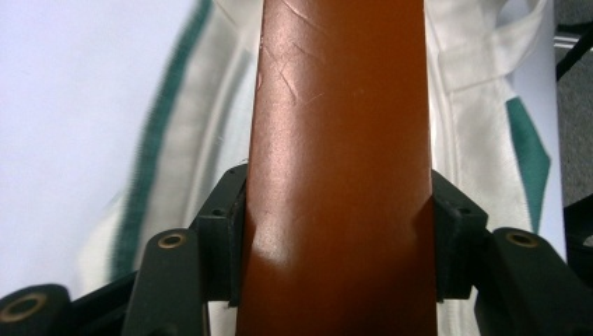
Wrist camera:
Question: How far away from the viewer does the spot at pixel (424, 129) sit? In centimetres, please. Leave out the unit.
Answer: 8.3

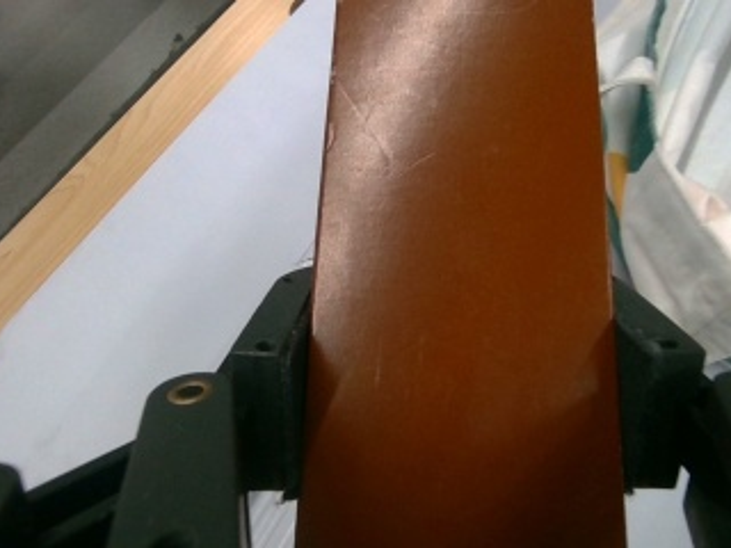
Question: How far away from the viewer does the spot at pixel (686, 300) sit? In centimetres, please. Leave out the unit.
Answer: 21.0

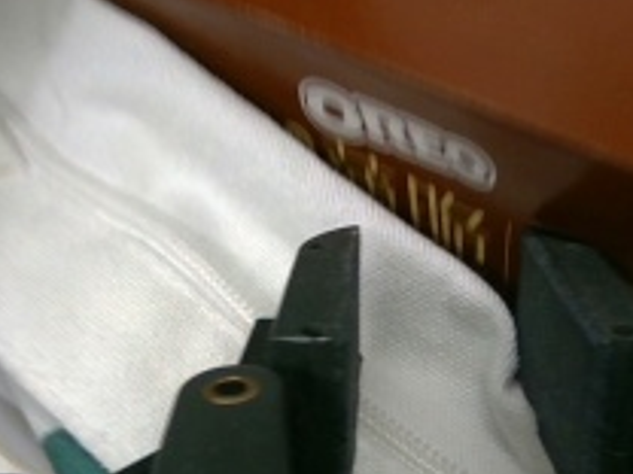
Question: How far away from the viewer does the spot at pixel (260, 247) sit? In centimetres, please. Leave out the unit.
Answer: 12.0

